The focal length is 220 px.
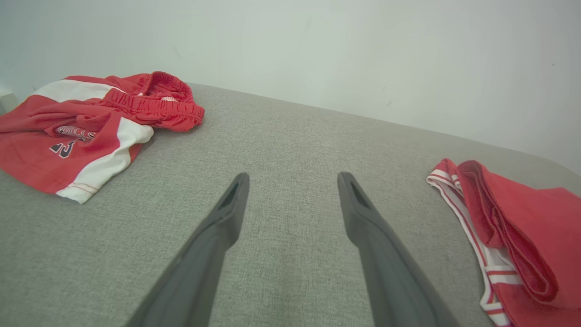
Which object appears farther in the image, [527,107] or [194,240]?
[527,107]

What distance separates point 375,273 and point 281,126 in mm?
287

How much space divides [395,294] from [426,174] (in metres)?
0.285

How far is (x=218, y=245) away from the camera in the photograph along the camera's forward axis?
7.7cm

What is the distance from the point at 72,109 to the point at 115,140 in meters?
0.068

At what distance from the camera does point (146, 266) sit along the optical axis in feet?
0.512

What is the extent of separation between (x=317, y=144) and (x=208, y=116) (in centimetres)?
16.5

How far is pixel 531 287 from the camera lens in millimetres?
165

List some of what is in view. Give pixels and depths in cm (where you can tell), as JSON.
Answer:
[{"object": "shorts", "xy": [91, 122], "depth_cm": 21.5}, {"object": "garment", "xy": [535, 227]}]

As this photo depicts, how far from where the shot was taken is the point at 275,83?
0.591 meters

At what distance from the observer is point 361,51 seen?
0.537m

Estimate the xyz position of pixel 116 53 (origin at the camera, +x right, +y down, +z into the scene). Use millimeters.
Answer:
(-466, -319, 561)

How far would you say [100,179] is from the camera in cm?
19.3

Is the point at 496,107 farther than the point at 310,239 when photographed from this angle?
Yes

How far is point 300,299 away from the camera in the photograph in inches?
6.24

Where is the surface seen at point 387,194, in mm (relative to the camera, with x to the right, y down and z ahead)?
(110, 25, 248)

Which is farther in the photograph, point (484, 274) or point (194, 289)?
point (484, 274)

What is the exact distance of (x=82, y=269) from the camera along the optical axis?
0.147 m
